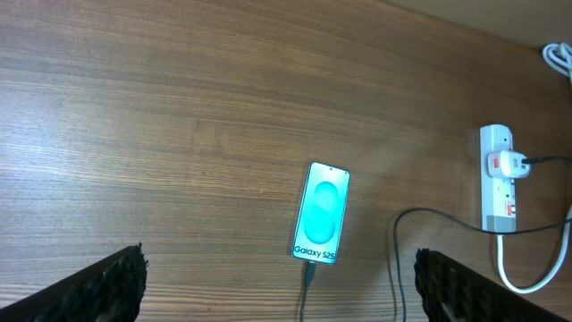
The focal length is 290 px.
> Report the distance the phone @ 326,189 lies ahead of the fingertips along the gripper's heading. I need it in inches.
12.3 in in the pointing direction.
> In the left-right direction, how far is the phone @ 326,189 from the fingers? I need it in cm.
6.1 cm right.
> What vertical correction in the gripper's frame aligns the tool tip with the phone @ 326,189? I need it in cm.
You'd move 16.3 cm down.
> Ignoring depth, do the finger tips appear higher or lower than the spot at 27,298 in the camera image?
In the camera image, the finger tips appear higher than the spot at 27,298.
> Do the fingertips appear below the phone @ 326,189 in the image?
Yes.
